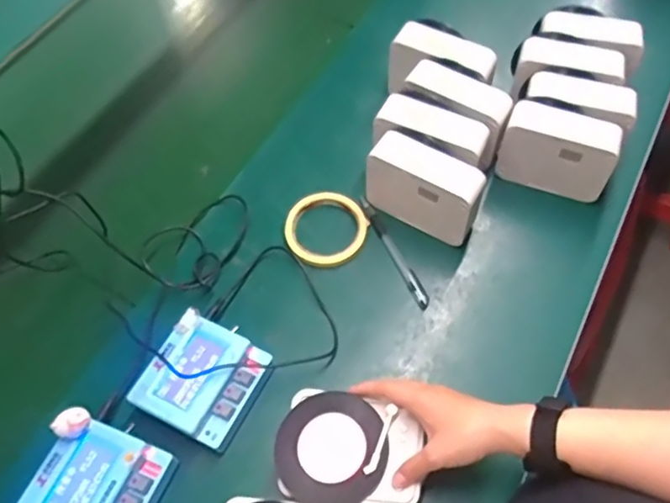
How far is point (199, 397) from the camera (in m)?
0.569
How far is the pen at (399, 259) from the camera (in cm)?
69.2
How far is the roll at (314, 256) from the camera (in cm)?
69.8
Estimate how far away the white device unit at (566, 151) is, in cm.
70.8
